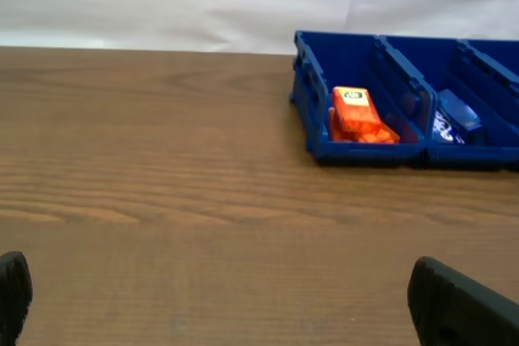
[request] How far laterally do the gripper fingers have to travel to be aligned with the orange box seen at (x=356, y=111)? No need to be exact.
[reply] Right 122 millimeters.
[request] Depth to the orange box seen at (x=356, y=111), please. No need to be exact.
[reply] 381 millimeters.
